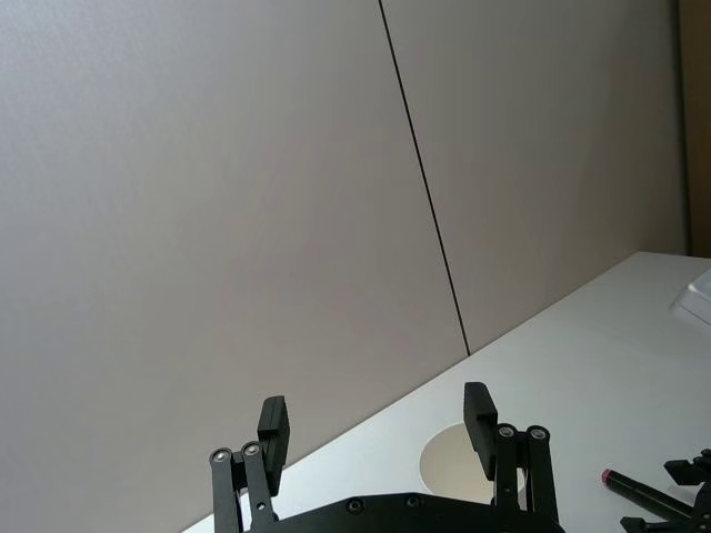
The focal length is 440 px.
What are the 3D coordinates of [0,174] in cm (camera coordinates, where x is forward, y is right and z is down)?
(37.5, -30.9, -7.4)

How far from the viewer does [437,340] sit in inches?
24.44

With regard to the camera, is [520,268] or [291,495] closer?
[291,495]

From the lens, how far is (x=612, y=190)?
29.07 inches

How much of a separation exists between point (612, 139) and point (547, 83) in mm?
172

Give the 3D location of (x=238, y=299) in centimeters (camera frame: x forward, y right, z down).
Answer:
(48.5, -13.2, 4.4)

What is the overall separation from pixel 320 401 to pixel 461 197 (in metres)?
0.331

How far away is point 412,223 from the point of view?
0.577m

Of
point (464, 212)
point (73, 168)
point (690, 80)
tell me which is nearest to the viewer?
point (73, 168)

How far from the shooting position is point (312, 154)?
1.655 ft

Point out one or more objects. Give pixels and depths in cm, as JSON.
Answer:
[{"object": "grey wall", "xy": [222, 200], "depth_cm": 46.6}, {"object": "white counter", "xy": [606, 339], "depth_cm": 59.8}]

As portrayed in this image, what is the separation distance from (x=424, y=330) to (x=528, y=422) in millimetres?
174

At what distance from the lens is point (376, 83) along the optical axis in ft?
1.730

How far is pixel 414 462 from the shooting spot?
0.491m

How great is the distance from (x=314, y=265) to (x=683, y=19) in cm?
73.3

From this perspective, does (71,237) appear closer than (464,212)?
Yes

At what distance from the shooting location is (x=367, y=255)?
553 mm

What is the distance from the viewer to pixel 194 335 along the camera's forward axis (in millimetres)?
467
